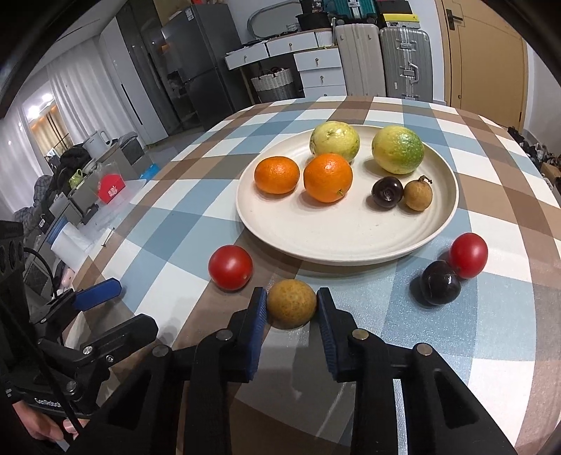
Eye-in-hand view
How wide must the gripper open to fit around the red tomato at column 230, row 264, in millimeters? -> 31 mm.
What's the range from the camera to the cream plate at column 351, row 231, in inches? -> 6.2 in.
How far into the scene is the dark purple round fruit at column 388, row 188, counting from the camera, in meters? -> 0.149 m.
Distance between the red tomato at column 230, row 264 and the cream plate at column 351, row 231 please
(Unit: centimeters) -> 9.1 cm.
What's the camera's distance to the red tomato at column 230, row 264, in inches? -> 5.4 in.
